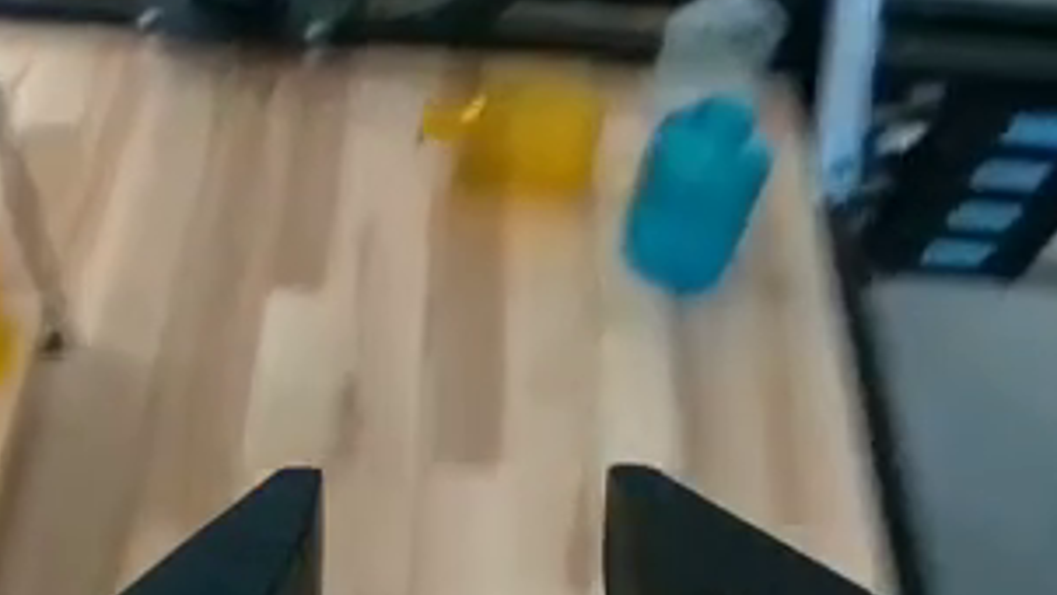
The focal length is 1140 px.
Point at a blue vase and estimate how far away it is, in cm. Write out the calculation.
Pixel: (705, 162)
Edge pixels: (655, 281), (734, 102)
Apparent size = √((734 - 655)² + (281 - 102)²) = 196 px
Actual size ≈ 10.9 cm
Depth = focal length · actual size / apparent size = 1140 · 10.9 / 196 = 63.4 cm
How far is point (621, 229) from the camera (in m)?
0.663
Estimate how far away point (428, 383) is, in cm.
59.9
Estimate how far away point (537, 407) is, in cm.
59.2
